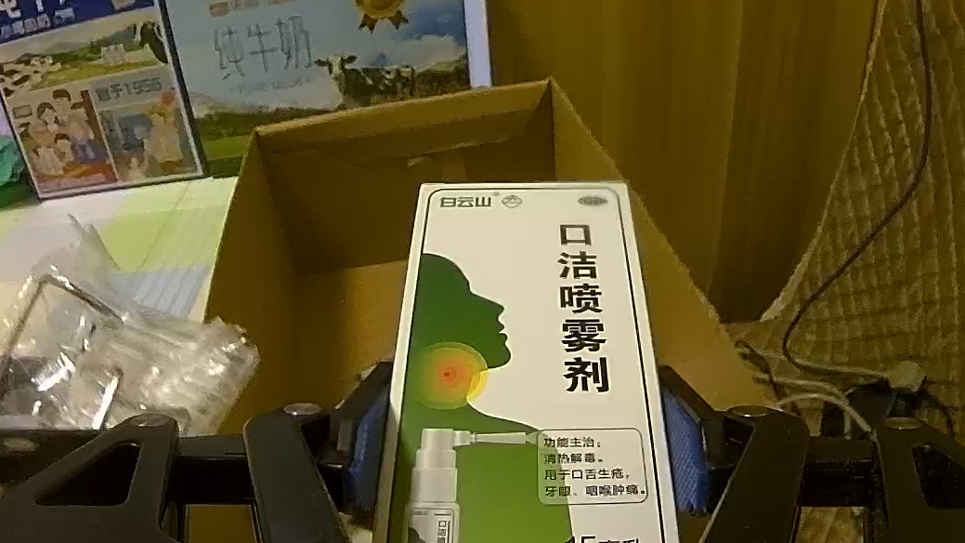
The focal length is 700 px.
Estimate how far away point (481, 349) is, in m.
0.132
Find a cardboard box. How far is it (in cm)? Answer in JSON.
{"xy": [306, 29], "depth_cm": 58.5}
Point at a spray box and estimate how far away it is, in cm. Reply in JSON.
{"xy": [528, 456], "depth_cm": 11.5}
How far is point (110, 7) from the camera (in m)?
0.547
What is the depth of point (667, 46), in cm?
79.4
